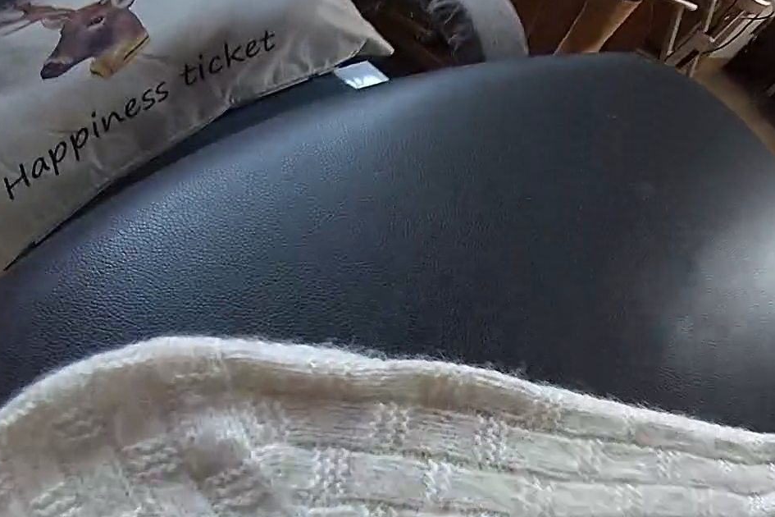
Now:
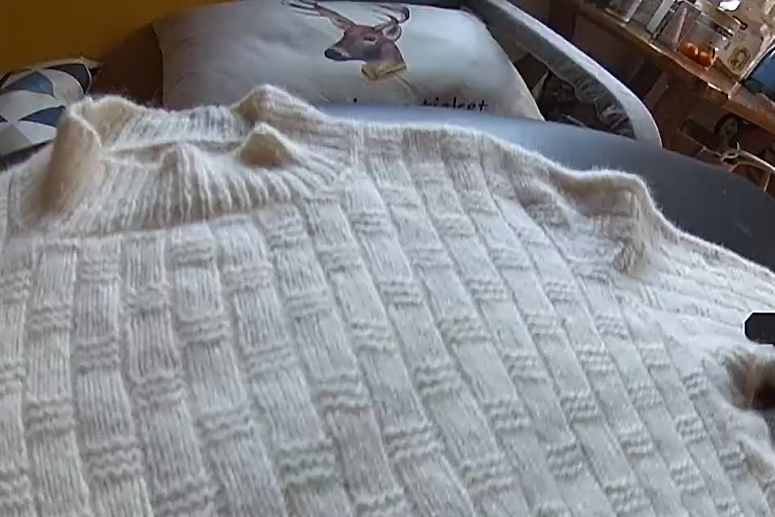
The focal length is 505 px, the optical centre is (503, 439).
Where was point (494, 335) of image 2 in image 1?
out of view
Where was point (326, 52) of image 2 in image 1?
[43, 72]
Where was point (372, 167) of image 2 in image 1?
out of view
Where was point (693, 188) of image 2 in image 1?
[561, 137]
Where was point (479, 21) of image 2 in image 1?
out of view
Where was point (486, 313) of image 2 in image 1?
out of view
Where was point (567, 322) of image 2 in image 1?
out of view
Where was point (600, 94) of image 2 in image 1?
out of view
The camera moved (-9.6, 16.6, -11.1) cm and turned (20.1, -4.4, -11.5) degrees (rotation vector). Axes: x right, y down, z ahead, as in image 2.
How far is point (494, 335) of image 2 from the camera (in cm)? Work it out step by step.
Match in image 1: out of view, so can't triangulate
Depth ≈ 18.9 cm
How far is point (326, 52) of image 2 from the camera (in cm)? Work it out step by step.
Match in image 1: (43, 72)
Lens distortion: too large to triangulate
Depth ≈ 43.1 cm
